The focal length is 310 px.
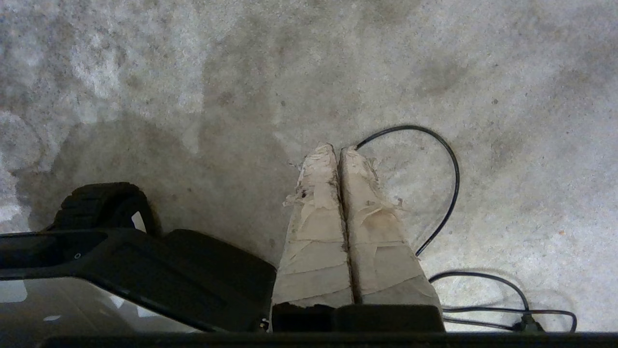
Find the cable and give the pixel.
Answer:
[456, 187]

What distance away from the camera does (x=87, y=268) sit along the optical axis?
0.860 feet

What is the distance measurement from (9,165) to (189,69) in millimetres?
347

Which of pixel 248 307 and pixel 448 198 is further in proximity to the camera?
pixel 448 198

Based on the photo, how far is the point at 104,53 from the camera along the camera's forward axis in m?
0.430

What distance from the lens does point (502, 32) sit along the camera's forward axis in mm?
406

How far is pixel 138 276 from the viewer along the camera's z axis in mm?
289

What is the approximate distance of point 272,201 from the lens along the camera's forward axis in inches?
19.75

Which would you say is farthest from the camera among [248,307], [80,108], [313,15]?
[80,108]

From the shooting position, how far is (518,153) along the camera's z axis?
18.27 inches

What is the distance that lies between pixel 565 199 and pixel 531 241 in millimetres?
85

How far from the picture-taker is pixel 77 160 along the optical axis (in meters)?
0.489

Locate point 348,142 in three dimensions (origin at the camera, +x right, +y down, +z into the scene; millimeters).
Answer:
(55, -47, 462)

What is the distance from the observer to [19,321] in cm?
27.1

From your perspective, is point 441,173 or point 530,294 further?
point 530,294

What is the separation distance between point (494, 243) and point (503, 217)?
0.049 meters

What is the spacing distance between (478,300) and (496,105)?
363 millimetres

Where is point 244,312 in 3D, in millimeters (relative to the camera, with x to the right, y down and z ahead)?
(-75, 154, 344)
